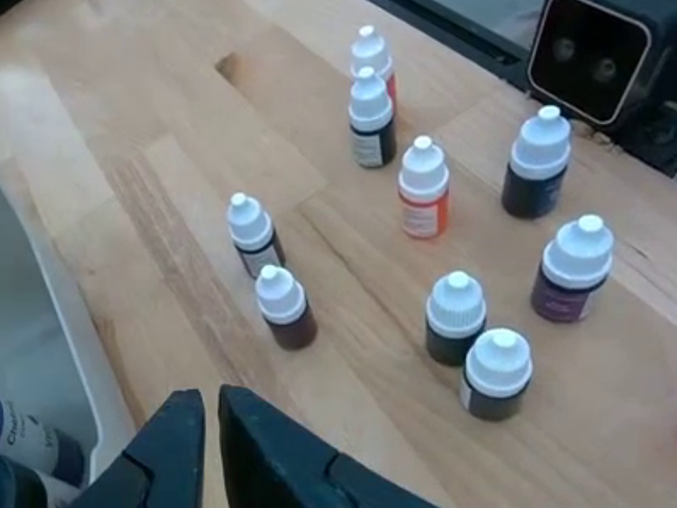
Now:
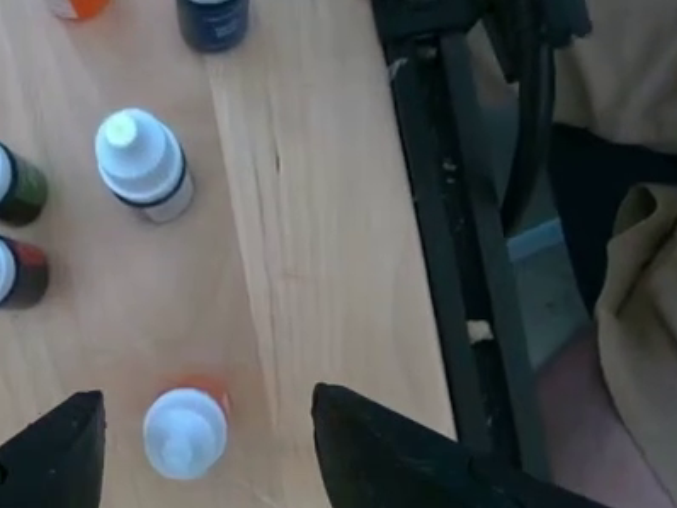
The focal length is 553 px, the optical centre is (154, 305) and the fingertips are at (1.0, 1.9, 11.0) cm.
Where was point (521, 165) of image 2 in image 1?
out of view
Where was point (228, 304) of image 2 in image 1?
out of view
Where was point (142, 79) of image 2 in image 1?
[500, 248]
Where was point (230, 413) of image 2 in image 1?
out of view
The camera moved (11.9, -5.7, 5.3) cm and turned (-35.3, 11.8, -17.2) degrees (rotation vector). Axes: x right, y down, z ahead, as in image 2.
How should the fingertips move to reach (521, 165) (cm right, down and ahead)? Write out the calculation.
Same point in image 1: out of view, so can't triangulate
Depth by eye ≈ 12.5 cm
Right of the camera = (x − centre x) × depth / focal length = (521 − 154) × 12.5 / 553 = 8.3 cm
Down from the camera = (y − centre y) × depth / focal length = (165 − 305) × 12.5 / 553 = -3.2 cm
Offset = (right, down, depth) − fingertips = (8.3, -3.2, 12.5) − (1.0, 1.9, 11.0) = (7.3, -5.1, 1.5) cm
Between the fingers? no
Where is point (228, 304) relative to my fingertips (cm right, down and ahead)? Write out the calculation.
Same point in image 1: out of view, so can't triangulate
Depth by eye ≈ 14.6 cm
Right of the camera = (x − centre x) × depth / focal length = (228 − 154) × 14.6 / 553 = 2.0 cm
Down from the camera = (y − centre y) × depth / focal length = (304 − 305) × 14.6 / 553 = 0.0 cm
Offset = (right, down, depth) − fingertips = (2.0, 0.0, 14.6) − (1.0, 1.9, 11.0) = (1.0, -1.9, 3.6) cm
Between the fingers? no
